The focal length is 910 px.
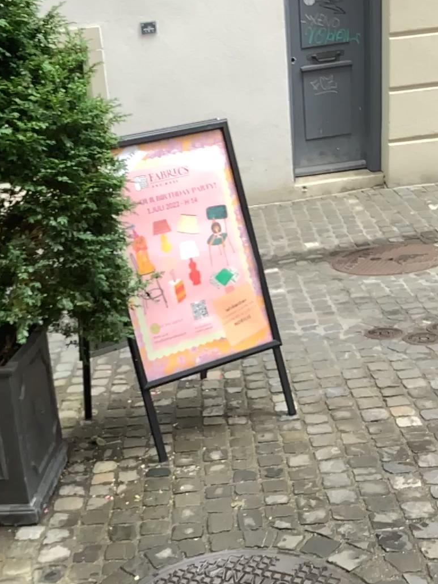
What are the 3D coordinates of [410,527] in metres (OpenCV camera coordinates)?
(0.56, 0.69, 2.66)

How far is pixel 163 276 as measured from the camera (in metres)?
3.34

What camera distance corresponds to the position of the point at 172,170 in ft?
11.2

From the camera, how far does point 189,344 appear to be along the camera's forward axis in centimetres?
331

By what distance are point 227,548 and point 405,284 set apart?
2.74m

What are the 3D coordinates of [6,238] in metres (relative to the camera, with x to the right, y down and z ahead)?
(-0.70, -0.18, 2.97)

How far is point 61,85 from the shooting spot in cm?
276

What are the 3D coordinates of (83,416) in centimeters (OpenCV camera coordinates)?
(-55, 51, 363)

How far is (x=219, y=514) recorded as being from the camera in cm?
284

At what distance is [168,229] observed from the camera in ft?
11.0

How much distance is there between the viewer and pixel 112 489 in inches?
121

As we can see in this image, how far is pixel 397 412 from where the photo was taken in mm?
3432

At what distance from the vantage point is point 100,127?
2.86 metres
